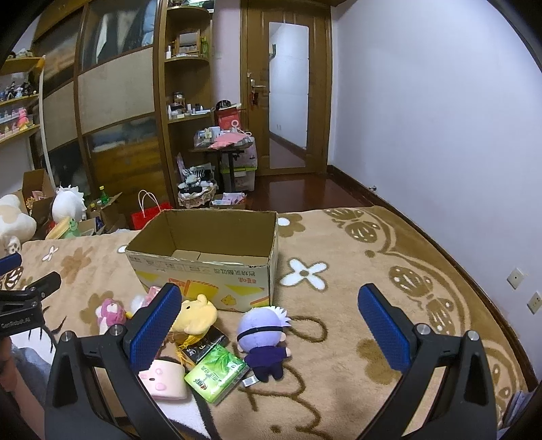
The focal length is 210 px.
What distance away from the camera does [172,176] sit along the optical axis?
4.293ft

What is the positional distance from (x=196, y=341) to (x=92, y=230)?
3.252ft

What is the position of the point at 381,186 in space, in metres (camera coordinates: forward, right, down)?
(1.478, 0.882, -0.305)

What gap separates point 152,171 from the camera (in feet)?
4.31

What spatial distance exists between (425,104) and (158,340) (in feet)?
4.91

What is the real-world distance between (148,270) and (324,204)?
1.53 meters

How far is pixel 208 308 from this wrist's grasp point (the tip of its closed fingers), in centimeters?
16.0

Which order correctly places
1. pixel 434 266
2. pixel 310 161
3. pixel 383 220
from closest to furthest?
pixel 434 266 < pixel 383 220 < pixel 310 161

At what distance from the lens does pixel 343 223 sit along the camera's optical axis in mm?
526

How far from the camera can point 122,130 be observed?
1127 mm

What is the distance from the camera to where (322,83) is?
1.70 metres

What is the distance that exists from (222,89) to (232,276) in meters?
1.83

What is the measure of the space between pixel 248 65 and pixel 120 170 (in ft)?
4.64

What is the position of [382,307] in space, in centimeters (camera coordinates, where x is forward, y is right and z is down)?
(7.8, 5.0, 3.7)

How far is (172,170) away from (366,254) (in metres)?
1.31

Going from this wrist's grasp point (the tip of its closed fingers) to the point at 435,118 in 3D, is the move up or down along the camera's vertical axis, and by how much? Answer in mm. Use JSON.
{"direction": "up", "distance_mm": 660}

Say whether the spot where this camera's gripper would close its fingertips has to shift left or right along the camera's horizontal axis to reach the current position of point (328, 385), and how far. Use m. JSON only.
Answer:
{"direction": "right", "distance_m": 0.075}

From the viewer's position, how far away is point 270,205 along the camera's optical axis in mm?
1626

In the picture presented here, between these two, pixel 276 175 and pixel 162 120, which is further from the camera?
pixel 276 175

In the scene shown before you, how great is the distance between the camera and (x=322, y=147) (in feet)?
6.84

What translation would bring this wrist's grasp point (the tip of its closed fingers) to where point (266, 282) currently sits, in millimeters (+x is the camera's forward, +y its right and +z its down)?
(140, -6, 39)

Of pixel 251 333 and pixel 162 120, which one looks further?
pixel 162 120

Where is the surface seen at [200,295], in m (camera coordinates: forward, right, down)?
(0.278, -0.101, 0.103)

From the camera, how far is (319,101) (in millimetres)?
1799

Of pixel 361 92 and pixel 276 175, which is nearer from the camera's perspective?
pixel 361 92

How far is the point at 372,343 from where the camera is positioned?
25.1cm

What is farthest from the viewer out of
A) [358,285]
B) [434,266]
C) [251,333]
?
[434,266]
